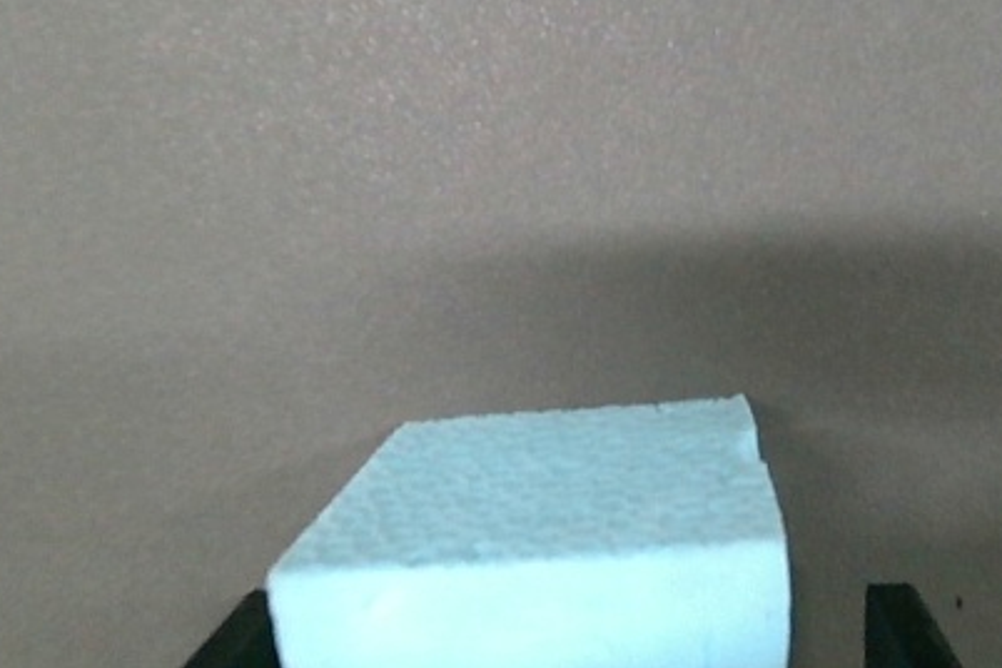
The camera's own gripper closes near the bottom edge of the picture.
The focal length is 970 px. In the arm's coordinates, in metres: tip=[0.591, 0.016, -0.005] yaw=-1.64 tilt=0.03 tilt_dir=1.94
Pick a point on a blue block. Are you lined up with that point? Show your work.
Blue block: pixel (537, 639)
Where the gripper would land: (587, 650)
Gap right in the picture: about 0.000 m
Gap up in the picture: about 0.028 m
Picture right, in the arm's axes = (cos(yaw), sin(yaw)) = (cos(-1.64), sin(-1.64)) = (-0.069, -0.998)
Picture up, in the arm's axes = (-sin(yaw), cos(yaw)) = (0.998, -0.069)
Move = gap right * picture right + gap up * picture up = 0.000 * (-0.069, -0.998) + 0.028 * (0.998, -0.069) = (0.028, -0.002) m
Target = tip + move = (0.591, 0.016) + (0.028, -0.002) = (0.619, 0.014) m
Distance to move = sqrt(0.028^2 + (-0.002)^2) = 0.028 m
Lined up (within 0.02 m)? 0.028 >= 0.02, so no
